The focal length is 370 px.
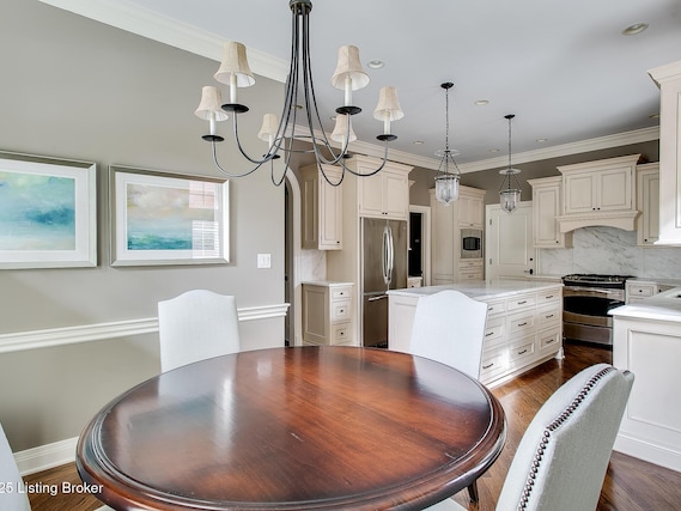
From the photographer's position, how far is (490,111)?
4067mm

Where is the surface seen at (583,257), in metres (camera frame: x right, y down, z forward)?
(3.52, 0.04, 5.30)

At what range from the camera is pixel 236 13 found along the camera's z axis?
7.79 ft

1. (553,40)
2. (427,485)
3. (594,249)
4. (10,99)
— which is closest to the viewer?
(427,485)

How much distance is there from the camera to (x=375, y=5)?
2.28 m

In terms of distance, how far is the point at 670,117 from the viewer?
227 cm

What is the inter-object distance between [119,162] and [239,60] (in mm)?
1280

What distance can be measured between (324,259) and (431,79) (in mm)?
2518

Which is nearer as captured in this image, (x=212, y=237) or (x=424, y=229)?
(x=212, y=237)

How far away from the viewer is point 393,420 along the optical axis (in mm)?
1079

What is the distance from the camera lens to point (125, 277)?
7.83ft

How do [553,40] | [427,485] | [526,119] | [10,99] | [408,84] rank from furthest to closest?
[526,119], [408,84], [553,40], [10,99], [427,485]

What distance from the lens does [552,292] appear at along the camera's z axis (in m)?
4.03

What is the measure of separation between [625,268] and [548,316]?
6.23ft

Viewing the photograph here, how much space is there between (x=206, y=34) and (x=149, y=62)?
44 cm

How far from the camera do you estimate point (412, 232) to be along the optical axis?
561 cm

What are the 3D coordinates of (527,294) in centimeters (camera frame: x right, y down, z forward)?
(184, 39, 361)

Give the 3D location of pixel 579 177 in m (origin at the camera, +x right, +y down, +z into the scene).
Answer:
(3.25, -1.05, 4.95)

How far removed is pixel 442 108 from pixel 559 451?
4039mm

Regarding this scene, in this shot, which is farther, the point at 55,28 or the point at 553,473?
the point at 55,28

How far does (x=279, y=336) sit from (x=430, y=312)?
4.91ft

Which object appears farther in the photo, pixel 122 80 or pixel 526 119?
pixel 526 119

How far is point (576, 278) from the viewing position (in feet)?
16.4
